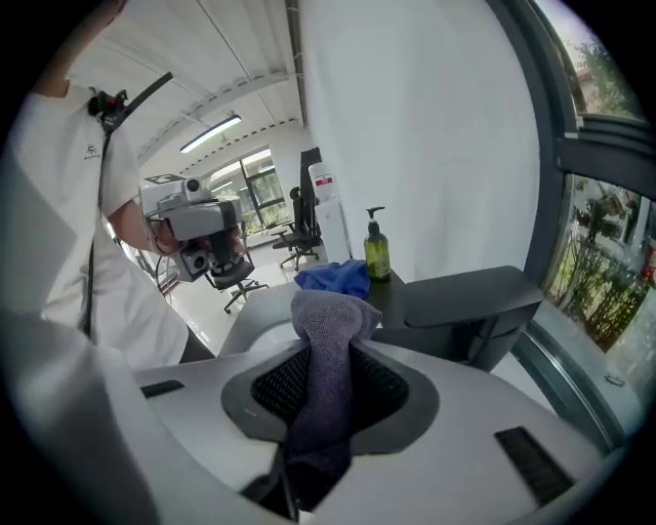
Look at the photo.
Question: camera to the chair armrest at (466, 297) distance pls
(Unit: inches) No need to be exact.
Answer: Roughly 3 inches from the viewpoint.

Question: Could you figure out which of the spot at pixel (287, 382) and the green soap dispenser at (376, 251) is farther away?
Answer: That's the green soap dispenser at (376, 251).

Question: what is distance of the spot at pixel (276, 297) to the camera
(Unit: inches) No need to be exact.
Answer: Somewhere near 18 inches.

